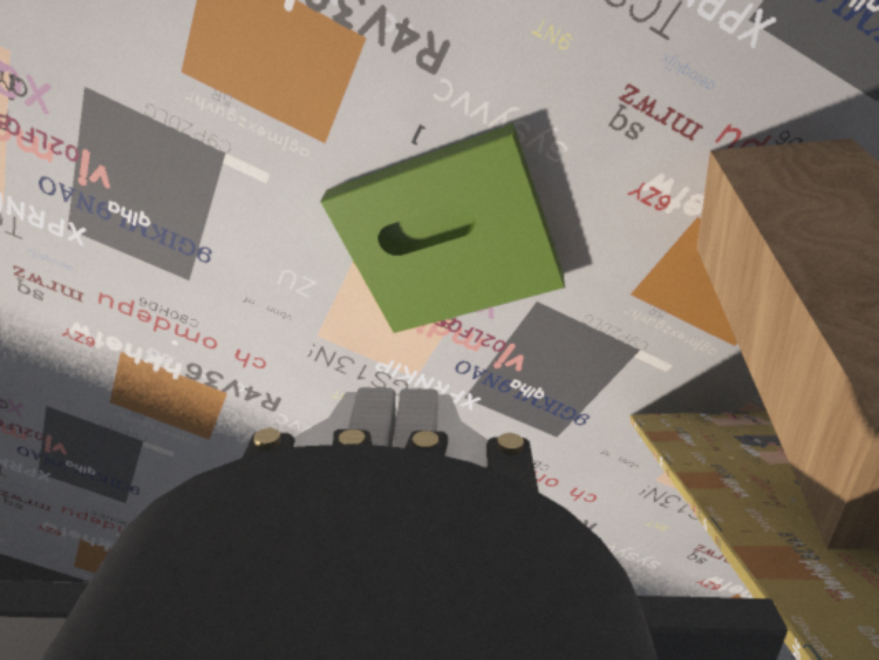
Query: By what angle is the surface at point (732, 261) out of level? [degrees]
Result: About 90 degrees
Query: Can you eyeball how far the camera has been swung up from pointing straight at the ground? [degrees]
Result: About 39 degrees
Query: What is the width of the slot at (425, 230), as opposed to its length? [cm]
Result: About 1.4 centimeters
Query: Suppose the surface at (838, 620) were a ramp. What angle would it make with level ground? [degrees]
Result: About 55 degrees
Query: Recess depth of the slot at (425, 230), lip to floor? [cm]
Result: About 0.7 centimeters
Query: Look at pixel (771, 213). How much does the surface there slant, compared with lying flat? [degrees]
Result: About 90 degrees
